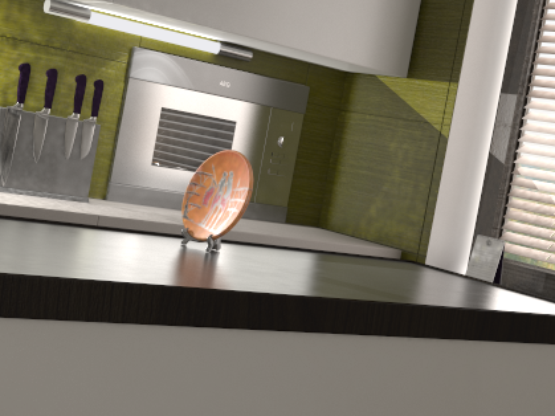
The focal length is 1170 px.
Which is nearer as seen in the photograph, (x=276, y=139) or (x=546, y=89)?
(x=276, y=139)

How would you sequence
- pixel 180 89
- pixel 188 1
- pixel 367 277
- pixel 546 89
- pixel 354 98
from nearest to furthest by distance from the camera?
pixel 367 277 < pixel 188 1 < pixel 180 89 < pixel 354 98 < pixel 546 89

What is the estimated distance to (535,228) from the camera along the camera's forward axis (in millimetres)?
3557

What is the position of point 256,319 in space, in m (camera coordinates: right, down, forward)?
(-0.03, 0.16, 1.72)

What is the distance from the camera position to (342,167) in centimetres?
401

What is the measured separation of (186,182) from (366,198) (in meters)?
0.60

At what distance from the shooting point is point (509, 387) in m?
2.07

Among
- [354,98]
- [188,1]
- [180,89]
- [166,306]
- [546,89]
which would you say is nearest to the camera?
[166,306]

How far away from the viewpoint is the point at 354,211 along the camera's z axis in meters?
3.94

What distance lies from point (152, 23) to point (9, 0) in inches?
16.9

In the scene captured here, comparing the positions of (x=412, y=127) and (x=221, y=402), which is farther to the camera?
(x=412, y=127)

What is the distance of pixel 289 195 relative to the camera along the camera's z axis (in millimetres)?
3994

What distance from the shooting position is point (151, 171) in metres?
3.66

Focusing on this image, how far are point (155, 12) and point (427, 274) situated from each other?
1.17 meters

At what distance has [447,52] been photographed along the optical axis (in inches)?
144

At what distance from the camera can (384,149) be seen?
3.85 meters

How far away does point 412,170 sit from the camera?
147 inches

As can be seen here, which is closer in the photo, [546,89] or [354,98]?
[354,98]

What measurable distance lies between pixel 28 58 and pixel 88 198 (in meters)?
0.45

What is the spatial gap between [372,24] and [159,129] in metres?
0.73

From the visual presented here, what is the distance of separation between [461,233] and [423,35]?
2.14ft

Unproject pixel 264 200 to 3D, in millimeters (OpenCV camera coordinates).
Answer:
(-42, -24, 3922)

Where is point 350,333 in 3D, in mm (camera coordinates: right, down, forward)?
(113, 194, 1826)
